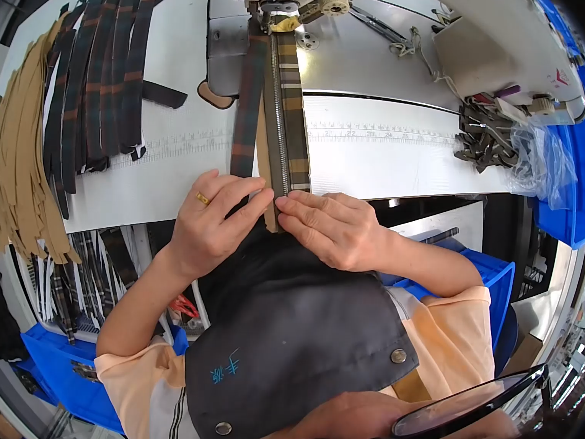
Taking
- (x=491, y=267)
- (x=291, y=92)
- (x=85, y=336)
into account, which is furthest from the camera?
(x=491, y=267)

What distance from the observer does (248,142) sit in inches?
8.91

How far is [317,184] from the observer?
25.0 cm

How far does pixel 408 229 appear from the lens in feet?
1.901

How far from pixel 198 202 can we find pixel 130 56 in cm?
20.7

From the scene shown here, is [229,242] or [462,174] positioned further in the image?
[462,174]

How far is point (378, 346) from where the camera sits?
19.1 centimetres

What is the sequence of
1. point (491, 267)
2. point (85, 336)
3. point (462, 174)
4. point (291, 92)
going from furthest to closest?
point (491, 267) > point (85, 336) > point (462, 174) > point (291, 92)

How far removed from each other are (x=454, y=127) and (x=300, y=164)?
25.3 cm

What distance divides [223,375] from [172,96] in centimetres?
28.9

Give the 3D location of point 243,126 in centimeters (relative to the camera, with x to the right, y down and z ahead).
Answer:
(-4.8, -9.4, 22.1)

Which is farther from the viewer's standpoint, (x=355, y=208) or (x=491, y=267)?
(x=491, y=267)

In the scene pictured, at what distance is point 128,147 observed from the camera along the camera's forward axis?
0.199 meters

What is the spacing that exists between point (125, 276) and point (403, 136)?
0.486 m

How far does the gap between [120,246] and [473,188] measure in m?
0.604

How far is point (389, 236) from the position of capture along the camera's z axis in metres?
0.244

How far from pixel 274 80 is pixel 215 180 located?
12.8 cm

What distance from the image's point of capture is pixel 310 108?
235 millimetres

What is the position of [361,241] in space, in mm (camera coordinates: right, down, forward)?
(61, 18, 200)

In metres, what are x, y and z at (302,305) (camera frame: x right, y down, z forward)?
(0.011, 0.088, 0.230)

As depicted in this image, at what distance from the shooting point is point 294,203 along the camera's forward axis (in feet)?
0.762

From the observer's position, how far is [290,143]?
0.235 m

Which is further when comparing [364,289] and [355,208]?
[364,289]
